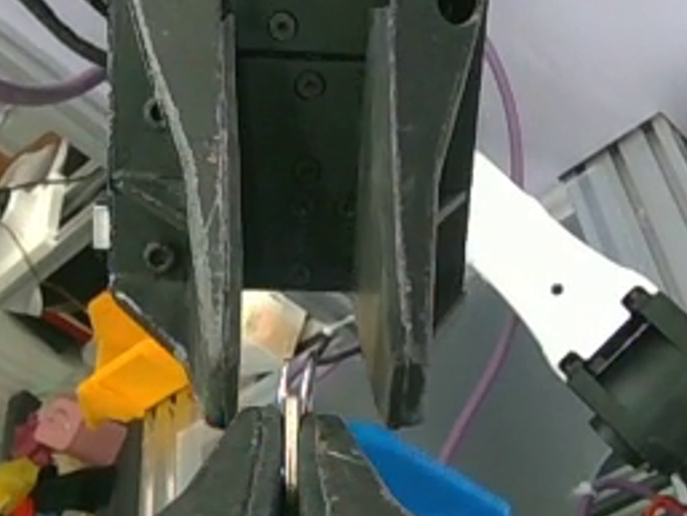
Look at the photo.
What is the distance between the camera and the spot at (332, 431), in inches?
5.3
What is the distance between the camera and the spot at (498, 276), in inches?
22.0
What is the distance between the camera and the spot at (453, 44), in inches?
7.6
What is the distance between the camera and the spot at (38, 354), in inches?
107.4
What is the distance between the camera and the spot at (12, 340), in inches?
105.5
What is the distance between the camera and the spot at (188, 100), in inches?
7.2
